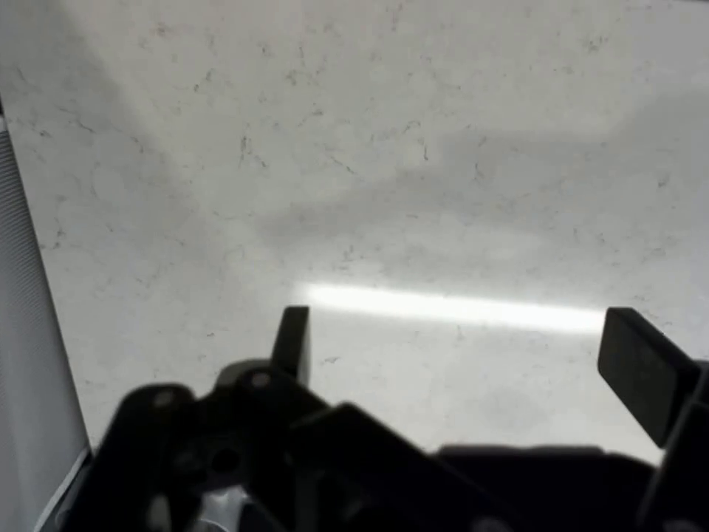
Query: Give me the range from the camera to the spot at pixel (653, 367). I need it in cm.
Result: Roughly 13.2 cm from the viewpoint.
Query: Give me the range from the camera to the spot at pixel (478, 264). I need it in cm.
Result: Roughly 35.3 cm from the viewpoint.
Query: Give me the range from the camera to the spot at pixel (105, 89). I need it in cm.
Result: Roughly 29.9 cm from the viewpoint.
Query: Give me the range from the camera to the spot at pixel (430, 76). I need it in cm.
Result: Roughly 28.8 cm from the viewpoint.
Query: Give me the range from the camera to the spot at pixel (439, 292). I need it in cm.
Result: Roughly 36.7 cm from the viewpoint.
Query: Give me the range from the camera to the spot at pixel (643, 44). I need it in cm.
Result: Roughly 27.5 cm from the viewpoint.
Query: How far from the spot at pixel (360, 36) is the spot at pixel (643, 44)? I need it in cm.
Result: Just about 14.3 cm.
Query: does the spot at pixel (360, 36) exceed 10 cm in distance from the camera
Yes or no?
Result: yes
